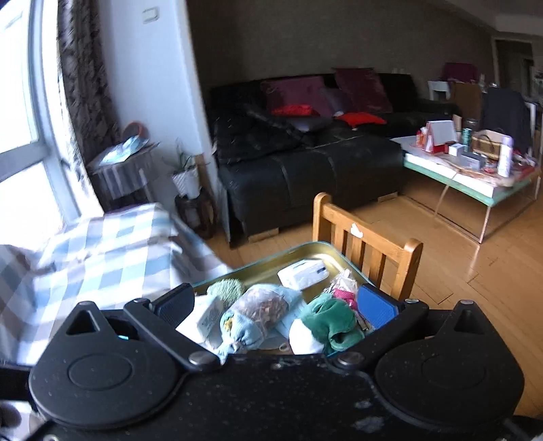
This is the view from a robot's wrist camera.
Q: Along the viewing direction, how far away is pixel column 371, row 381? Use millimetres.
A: It's roughly 46 mm from the lens.
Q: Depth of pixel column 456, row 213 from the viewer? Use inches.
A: The camera is 43.8 in from pixel column 456, row 213.
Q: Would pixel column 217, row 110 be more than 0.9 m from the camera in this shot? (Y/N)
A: Y
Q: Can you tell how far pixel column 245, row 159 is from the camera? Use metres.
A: Roughly 1.171 m from the viewpoint.
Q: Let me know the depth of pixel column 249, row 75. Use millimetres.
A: Depth: 2148 mm.
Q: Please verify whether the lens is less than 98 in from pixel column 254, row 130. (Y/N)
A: Y
